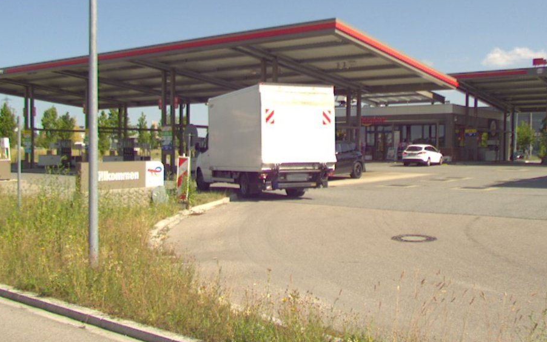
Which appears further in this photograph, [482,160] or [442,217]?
[482,160]

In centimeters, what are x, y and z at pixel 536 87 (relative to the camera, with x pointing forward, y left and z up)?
(4631, -2011, 621)

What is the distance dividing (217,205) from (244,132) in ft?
7.98

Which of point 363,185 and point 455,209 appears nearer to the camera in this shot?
point 455,209

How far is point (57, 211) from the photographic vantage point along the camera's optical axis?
8.94m

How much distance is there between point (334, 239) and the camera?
11047mm

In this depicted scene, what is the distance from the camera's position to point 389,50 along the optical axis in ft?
87.5

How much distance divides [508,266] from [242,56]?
20.8 meters

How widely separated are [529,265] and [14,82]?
3964 centimetres

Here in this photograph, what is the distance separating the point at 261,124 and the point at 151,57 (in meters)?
14.8

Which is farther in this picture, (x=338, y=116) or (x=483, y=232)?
(x=338, y=116)

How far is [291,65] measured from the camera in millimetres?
29615

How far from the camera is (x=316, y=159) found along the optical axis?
16.8 metres

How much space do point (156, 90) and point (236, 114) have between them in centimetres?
2323

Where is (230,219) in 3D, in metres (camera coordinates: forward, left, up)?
(13.90, 0.99, -1.08)

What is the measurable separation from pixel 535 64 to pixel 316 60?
1958cm

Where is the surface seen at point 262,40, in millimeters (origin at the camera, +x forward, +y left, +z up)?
(25217, 470, 5291)

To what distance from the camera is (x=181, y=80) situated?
3689cm

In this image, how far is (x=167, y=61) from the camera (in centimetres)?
3161

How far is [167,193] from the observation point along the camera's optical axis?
1308 centimetres

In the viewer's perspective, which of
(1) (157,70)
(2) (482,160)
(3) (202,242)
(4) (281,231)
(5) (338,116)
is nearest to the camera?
(3) (202,242)

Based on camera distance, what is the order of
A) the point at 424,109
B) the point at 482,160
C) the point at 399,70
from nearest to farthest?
the point at 399,70, the point at 424,109, the point at 482,160

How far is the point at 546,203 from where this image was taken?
16.5 meters
